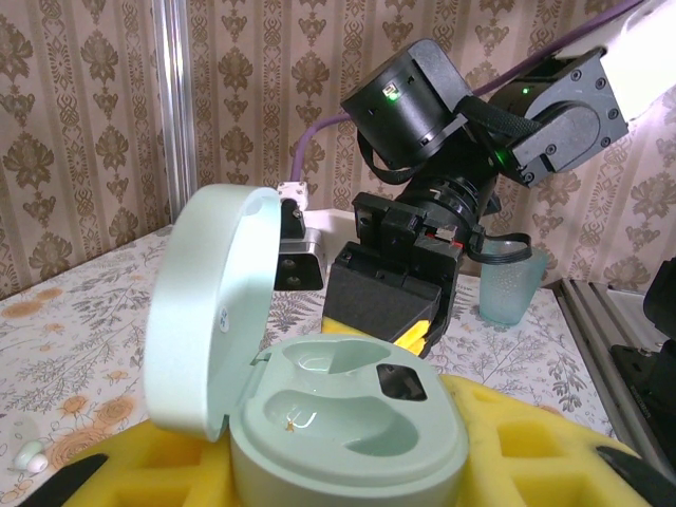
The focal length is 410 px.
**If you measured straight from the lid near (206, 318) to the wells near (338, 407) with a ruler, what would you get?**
I'd say 0.031 m.

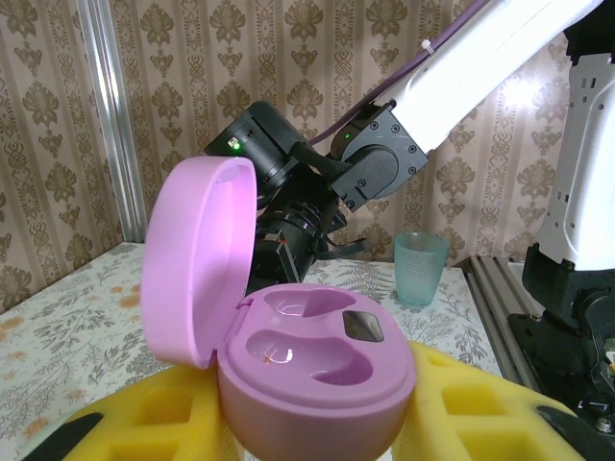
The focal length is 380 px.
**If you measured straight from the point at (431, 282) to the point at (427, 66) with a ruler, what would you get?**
I'd say 0.338 m.

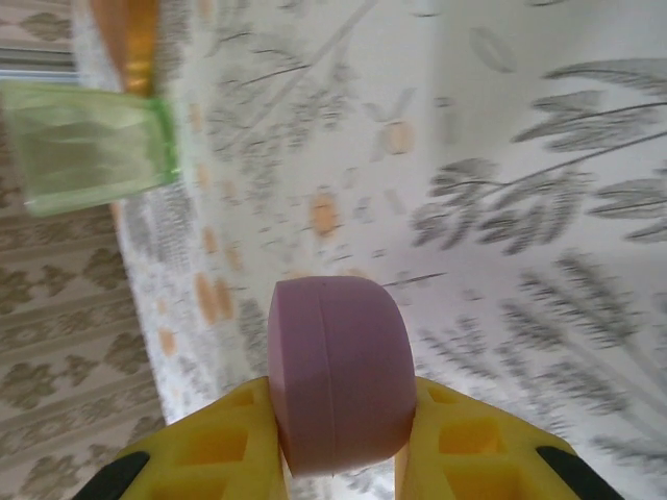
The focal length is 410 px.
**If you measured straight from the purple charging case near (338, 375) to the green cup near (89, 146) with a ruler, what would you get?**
I'd say 0.243 m.

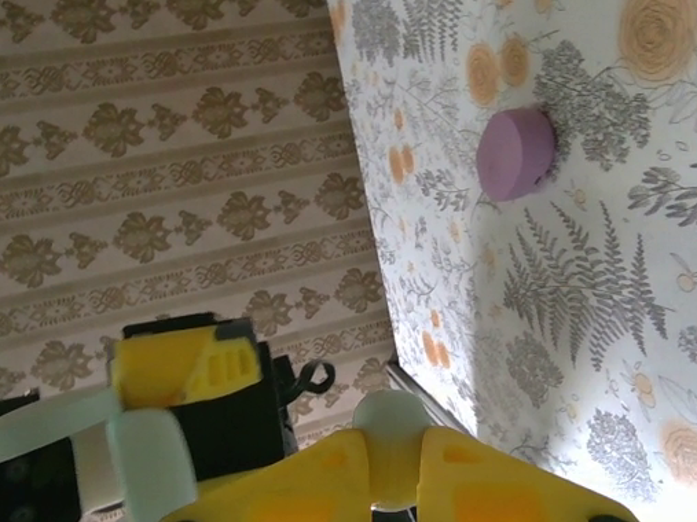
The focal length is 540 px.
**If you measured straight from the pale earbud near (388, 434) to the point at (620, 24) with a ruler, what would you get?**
I'd say 0.212 m.

